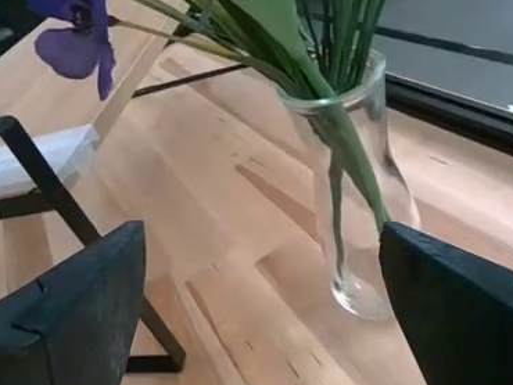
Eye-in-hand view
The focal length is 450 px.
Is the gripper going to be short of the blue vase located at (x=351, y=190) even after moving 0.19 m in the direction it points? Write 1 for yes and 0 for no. 0
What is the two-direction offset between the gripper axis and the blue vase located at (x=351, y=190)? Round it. It's 5 cm to the right and 3 cm down in the gripper's frame.
